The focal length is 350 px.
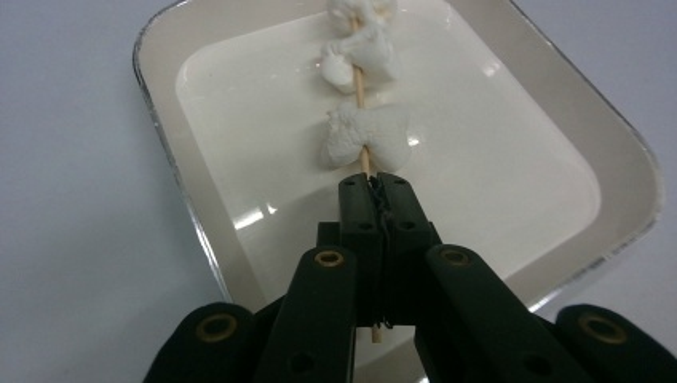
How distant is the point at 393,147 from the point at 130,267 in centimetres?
8.9

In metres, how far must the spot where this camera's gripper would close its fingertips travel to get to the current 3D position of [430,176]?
0.03

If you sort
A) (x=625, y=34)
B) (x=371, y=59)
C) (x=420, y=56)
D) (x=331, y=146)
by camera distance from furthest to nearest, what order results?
(x=625, y=34), (x=420, y=56), (x=371, y=59), (x=331, y=146)

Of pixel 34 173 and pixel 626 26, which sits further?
pixel 626 26

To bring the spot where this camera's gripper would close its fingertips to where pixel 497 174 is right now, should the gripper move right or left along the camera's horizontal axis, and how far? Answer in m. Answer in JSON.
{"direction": "right", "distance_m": 0.051}

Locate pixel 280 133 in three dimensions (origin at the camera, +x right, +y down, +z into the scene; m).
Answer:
(-0.021, -0.022, 0.130)

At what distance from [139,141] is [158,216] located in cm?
3.1

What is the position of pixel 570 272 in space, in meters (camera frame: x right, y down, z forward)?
(0.082, 0.028, 0.119)

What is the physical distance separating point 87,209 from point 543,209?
6.29 inches

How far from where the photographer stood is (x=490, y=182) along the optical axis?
13.0cm

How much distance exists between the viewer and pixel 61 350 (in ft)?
0.32

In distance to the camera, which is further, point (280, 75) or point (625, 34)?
point (625, 34)

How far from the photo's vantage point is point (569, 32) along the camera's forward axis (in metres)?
0.17

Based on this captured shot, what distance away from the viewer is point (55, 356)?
96 mm

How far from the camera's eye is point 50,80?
13.1 cm

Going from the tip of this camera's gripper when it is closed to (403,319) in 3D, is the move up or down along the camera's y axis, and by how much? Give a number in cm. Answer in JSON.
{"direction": "down", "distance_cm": 2.2}

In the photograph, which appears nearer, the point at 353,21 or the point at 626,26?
the point at 353,21

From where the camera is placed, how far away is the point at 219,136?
126 millimetres

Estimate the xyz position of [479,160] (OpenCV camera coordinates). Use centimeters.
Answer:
(5.5, -1.2, 13.4)

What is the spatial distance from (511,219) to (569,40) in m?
0.11

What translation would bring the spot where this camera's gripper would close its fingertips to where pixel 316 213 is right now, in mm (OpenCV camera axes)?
(-17, 1, 6)

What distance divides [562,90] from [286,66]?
4.37 inches

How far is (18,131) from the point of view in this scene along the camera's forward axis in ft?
0.40

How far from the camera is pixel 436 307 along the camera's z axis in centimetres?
6.3

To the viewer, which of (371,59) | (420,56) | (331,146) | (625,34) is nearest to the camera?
(331,146)

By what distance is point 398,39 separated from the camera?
15.5 centimetres

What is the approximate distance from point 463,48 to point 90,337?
0.581 feet
